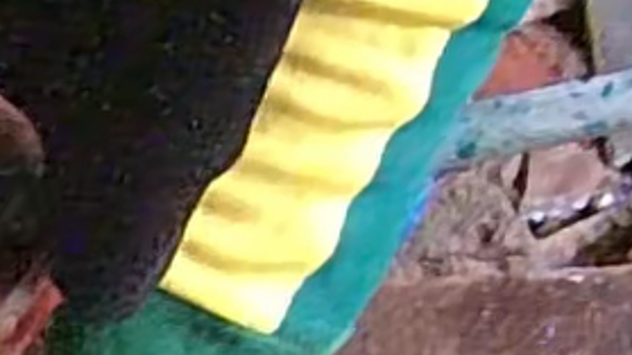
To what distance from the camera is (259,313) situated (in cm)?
33.5

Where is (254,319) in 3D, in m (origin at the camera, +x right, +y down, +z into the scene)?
(-0.014, 0.034, 0.336)

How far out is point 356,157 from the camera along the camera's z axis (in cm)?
33.2

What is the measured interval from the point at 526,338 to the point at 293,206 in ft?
0.38

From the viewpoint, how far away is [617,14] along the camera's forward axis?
0.53 meters

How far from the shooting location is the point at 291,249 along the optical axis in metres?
0.33

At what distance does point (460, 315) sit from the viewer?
42.8 centimetres

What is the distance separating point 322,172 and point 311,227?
13 millimetres

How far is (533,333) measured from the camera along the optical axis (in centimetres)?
41.6

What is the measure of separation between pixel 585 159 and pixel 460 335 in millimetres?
123

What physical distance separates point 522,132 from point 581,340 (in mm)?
69

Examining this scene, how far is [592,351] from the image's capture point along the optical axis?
1.369 ft

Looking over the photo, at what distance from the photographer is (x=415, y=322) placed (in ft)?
1.41

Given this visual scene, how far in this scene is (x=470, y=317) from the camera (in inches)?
16.76

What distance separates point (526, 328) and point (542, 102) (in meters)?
0.07

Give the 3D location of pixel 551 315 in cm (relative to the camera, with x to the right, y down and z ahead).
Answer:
(7.1, 4.2, 41.8)

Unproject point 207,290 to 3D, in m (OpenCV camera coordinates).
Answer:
(-0.026, 0.027, 0.336)

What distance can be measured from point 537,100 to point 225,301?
153 mm
